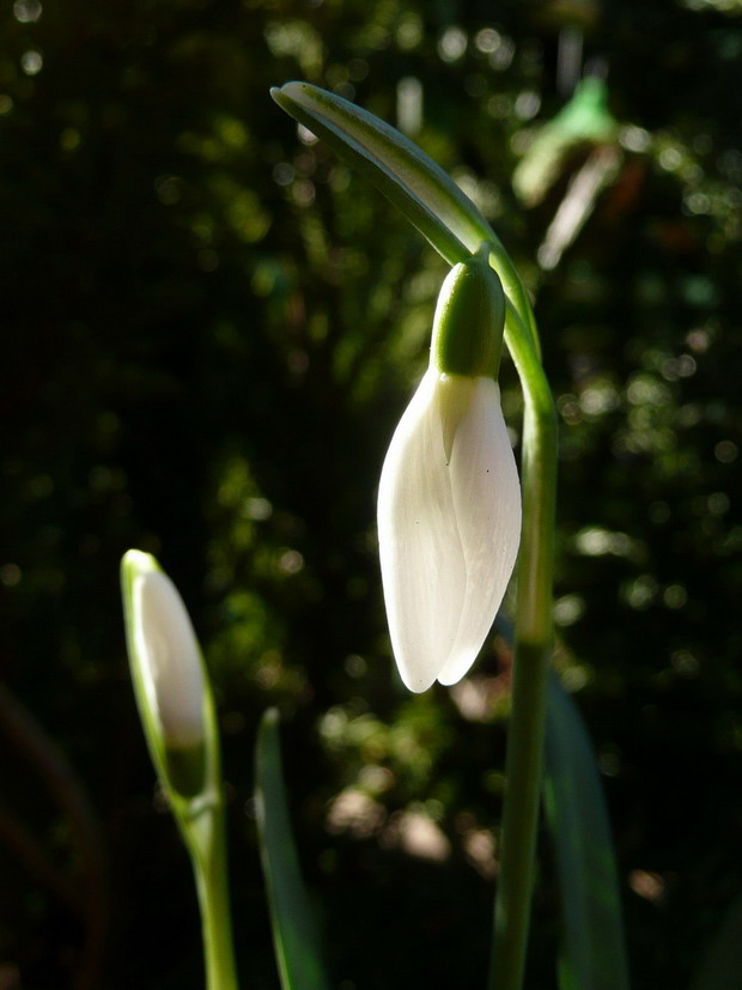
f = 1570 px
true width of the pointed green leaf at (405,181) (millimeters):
4
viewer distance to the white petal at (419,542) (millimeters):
107
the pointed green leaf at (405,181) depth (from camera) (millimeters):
115
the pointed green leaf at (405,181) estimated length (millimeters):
26
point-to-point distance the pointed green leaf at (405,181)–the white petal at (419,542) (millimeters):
28
